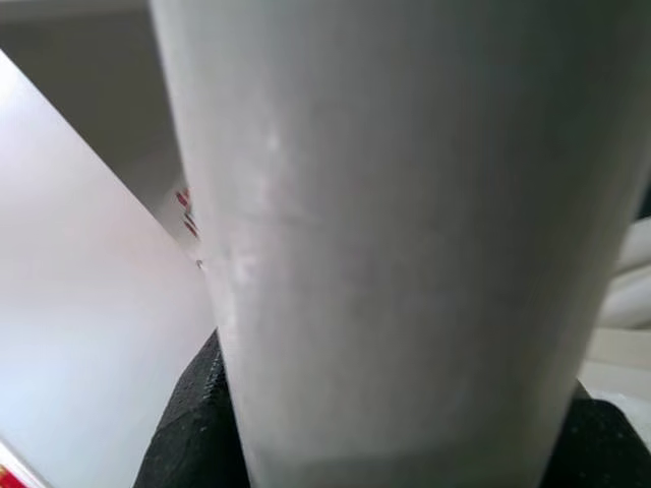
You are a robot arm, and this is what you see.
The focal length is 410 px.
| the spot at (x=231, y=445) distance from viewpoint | 6 cm |
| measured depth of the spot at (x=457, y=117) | 4 cm |
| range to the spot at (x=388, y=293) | 5 cm |
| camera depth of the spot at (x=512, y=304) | 5 cm |
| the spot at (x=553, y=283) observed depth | 6 cm |
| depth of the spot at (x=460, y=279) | 5 cm |
